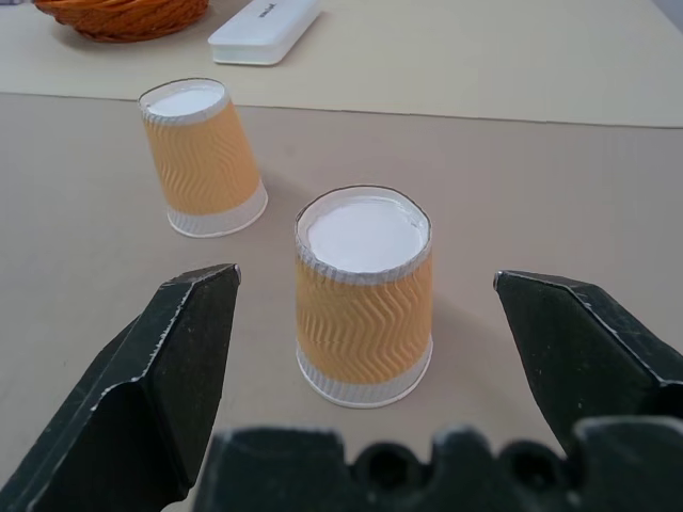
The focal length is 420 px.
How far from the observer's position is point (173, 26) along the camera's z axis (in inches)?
22.64

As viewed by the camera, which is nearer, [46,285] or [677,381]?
[677,381]

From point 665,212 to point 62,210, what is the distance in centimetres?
45.0

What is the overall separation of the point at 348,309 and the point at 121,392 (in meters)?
0.12

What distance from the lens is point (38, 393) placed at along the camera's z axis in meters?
0.22

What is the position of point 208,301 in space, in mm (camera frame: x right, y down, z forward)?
(-24, 10, 80)

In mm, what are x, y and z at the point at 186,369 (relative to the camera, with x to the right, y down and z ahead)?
(-24, 19, 68)

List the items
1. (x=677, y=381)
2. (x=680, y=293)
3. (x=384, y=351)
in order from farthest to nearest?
(x=680, y=293) → (x=384, y=351) → (x=677, y=381)

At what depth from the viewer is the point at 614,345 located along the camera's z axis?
0.06m

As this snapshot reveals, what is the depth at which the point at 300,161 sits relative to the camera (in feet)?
1.18

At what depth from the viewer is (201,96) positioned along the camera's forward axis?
0.857 ft

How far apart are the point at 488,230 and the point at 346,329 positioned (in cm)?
16.1

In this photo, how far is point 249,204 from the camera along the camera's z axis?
0.972 feet

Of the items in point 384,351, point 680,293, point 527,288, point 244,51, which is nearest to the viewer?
point 527,288

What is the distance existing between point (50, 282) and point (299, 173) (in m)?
0.19

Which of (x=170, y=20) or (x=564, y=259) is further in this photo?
(x=170, y=20)

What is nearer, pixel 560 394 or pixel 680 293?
pixel 560 394

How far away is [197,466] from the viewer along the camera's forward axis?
2.70 inches

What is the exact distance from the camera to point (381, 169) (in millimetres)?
347

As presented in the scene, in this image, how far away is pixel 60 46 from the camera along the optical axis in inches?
22.99

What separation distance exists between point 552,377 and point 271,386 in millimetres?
164

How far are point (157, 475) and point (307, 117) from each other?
38.7 centimetres

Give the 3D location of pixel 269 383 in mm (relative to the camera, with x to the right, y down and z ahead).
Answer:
(-34, 69, 219)
